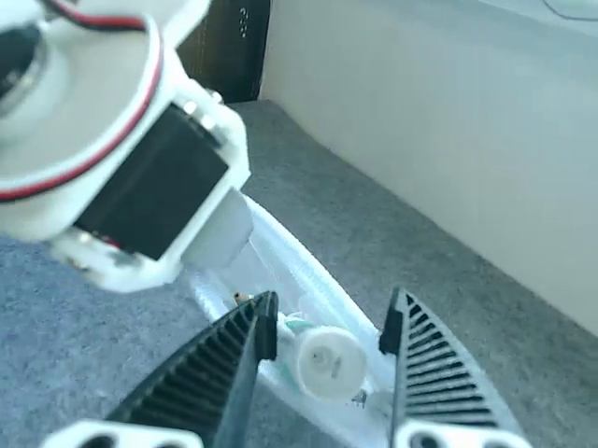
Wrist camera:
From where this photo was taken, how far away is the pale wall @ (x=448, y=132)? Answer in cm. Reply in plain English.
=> I'd say 53.7 cm.
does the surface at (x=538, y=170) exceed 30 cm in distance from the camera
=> yep
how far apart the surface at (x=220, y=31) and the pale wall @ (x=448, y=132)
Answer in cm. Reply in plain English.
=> About 41.0 cm, straight-line.
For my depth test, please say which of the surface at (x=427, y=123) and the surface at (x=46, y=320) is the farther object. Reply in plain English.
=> The more distant is the surface at (x=427, y=123).
